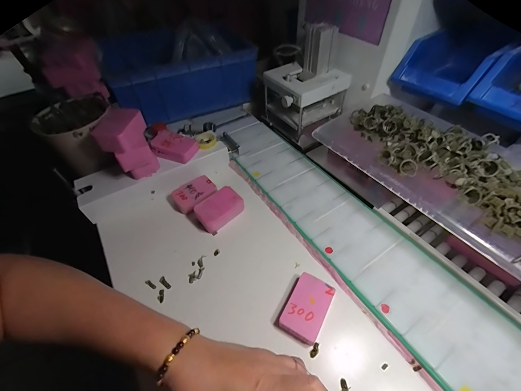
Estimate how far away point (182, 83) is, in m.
0.556
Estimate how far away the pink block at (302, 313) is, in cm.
30.4
